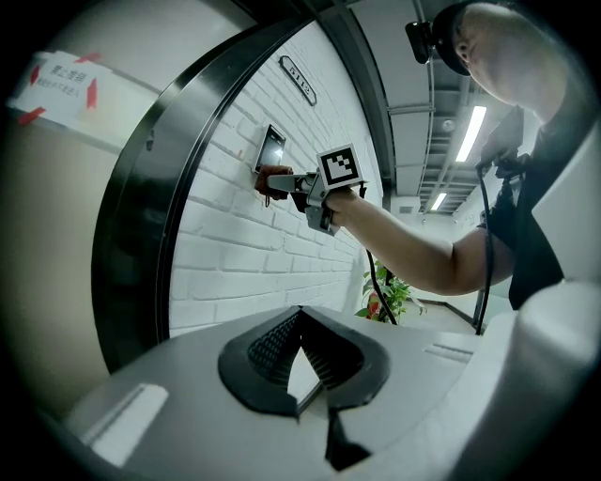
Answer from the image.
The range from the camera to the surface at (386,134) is 1924mm.
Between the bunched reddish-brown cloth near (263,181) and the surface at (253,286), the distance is 265mm.
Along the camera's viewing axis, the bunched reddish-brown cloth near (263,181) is 292mm out.
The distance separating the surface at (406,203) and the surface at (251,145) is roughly 4333mm.
